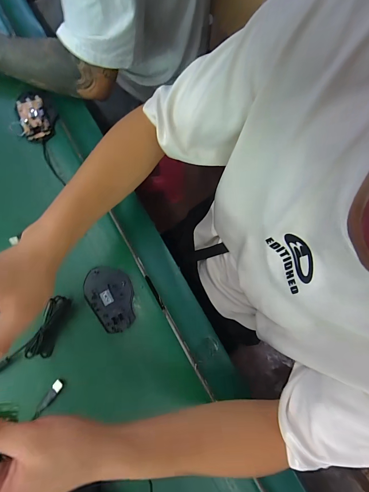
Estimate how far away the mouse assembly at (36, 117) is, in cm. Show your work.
Endpoints: (35, 91), (35, 143)
Physical size ≈ 9.5 cm
Size in the image = 143 - 91 = 52 px
Focal length ≈ 270 px
Distance = focal length × physical size / size in the image = 270 × 9.5 / 52 = 49.3 cm
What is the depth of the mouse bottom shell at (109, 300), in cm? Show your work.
Endpoints: (109, 266), (109, 333)
Physical size ≈ 10.9 cm
Size in the image = 333 - 266 = 67 px
Distance = focal length × physical size / size in the image = 270 × 10.9 / 67 = 43.9 cm
